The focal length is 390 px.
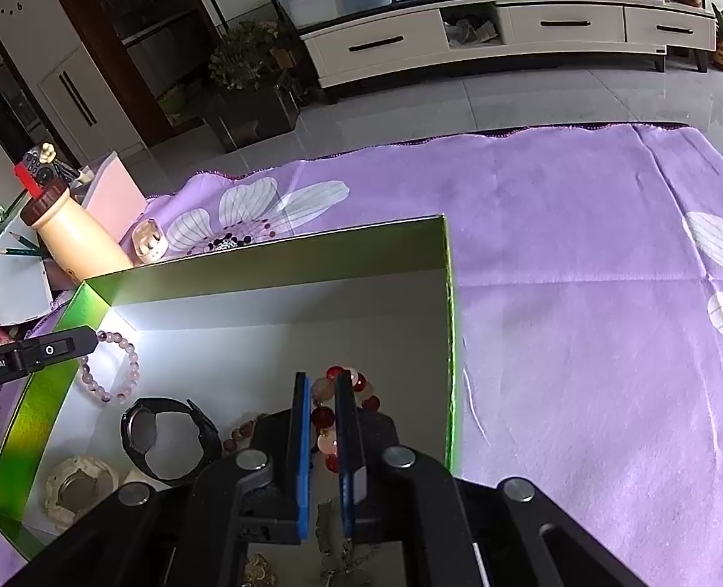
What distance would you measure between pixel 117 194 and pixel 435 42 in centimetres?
143.8

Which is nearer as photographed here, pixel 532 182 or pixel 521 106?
pixel 532 182

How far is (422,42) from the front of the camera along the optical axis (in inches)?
53.06

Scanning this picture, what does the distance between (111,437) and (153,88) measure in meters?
3.027

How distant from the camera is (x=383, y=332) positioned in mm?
228

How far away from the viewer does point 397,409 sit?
0.197 metres

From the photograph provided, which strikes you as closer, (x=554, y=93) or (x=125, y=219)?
(x=125, y=219)

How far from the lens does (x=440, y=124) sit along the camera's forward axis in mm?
1262

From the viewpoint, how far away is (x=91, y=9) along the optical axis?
60.13 inches

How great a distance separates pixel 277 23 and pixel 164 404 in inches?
73.74

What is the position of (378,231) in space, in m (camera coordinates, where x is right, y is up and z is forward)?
(0.008, 0.030, 0.186)

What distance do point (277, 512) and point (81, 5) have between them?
2.915 metres

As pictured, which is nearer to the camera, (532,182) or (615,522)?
(615,522)

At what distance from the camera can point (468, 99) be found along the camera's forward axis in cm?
134.3

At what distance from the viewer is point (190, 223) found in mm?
401

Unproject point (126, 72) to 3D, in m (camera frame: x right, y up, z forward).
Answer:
(-1.549, 1.502, 1.932)

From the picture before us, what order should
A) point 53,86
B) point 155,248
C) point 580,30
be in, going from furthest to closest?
point 53,86
point 580,30
point 155,248

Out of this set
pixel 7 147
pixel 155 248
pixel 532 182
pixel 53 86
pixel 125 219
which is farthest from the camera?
pixel 7 147

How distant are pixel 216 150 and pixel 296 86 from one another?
1.697ft

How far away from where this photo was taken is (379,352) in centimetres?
22.2

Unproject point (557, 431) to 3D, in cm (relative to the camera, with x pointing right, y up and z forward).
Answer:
(9.8, -6.8, 16.4)

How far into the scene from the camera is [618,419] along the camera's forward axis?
0.511 ft

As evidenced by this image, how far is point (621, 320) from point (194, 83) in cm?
356.6
